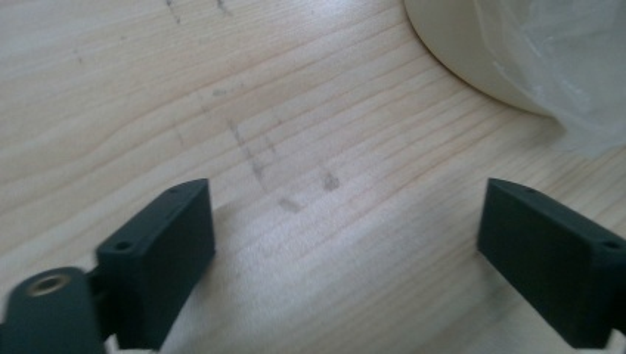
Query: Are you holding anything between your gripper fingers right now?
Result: No, there is nothing held between the fingers.
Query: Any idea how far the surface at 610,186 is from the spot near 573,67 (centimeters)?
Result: I get 5.6 centimetres.
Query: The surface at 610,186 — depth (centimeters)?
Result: 12.0 centimetres, roughly.
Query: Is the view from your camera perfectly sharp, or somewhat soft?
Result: The view is somewhat soft and a little blurry.
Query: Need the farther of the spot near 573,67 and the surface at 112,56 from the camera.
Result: The surface at 112,56 sits farther back.
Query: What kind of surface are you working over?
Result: A light surface with wood grain
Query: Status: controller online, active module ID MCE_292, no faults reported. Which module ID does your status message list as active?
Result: MCE_292
